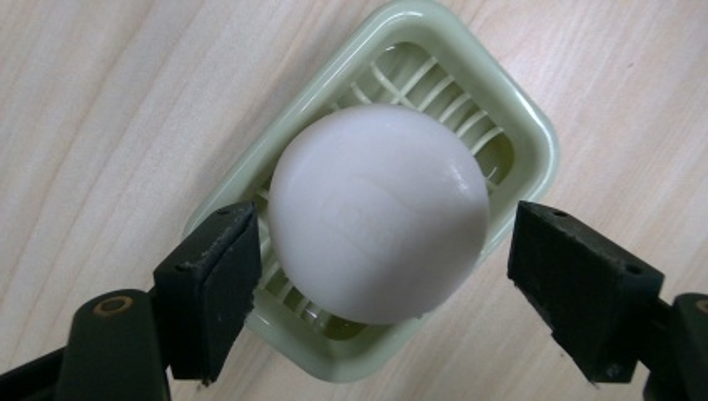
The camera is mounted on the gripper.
Operator: From the camera, how far is the spot at (670, 204)? Report lengths in cm. Digits only.
Robot: 16.8
Operator: How far back from the lens is the smooth white ball near (379, 208)? Report lengths in cm. Digits only.
Robot: 10.2
Operator: Camera-to-pale green slotted dish near (520, 126) range? Report lengths in cm. Digits only.
Robot: 13.0
Operator: Is the spot at (299, 147) located more distant from the camera compared to the spot at (146, 283)?
Robot: Nope
Operator: Which is farther away in this picture, the spot at (642, 348) or the spot at (69, 238)?
Robot: spot at (69, 238)
